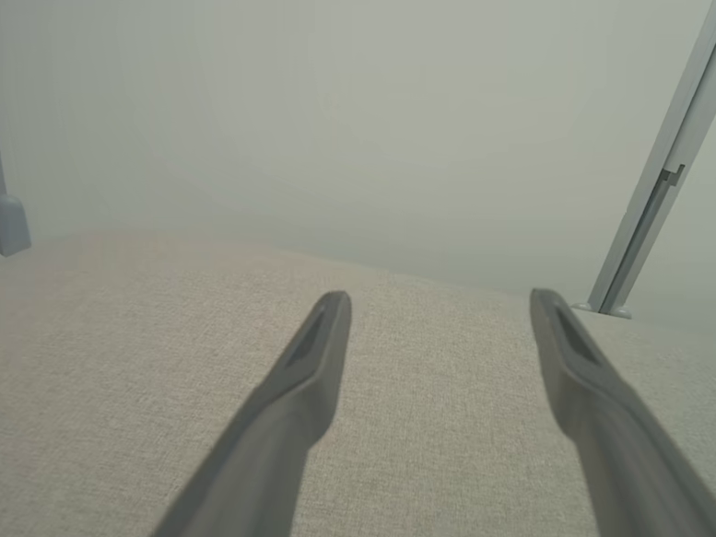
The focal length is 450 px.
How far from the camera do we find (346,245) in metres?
0.743

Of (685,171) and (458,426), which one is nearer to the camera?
(458,426)

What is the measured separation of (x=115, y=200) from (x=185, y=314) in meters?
0.489

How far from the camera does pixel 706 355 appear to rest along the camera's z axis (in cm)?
38.9

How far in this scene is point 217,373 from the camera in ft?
1.004

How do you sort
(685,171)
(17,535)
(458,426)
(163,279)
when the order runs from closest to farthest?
(17,535) → (458,426) → (163,279) → (685,171)

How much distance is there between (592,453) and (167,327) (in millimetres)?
324

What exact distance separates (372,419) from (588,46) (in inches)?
22.21

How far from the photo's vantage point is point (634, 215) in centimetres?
65.1

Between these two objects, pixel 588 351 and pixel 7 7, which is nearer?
pixel 588 351

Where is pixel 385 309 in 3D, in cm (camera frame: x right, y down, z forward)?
(2.4, 3.5, 39.0)

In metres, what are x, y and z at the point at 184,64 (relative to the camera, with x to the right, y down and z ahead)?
(-0.231, -0.275, 0.647)

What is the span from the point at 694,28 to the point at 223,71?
2.112ft

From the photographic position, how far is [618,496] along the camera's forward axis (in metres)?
0.059

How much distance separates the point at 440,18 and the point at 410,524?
0.575m

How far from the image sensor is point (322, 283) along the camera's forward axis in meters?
0.424

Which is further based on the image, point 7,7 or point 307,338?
point 7,7

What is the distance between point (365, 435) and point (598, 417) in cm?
21.4

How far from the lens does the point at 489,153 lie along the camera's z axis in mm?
641

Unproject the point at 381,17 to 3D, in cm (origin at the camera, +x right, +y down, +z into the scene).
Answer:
(2.8, -32.8, 58.3)

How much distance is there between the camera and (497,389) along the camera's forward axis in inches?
12.10

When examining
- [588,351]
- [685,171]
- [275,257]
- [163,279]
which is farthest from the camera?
[685,171]

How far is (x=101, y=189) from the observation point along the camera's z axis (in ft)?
2.483
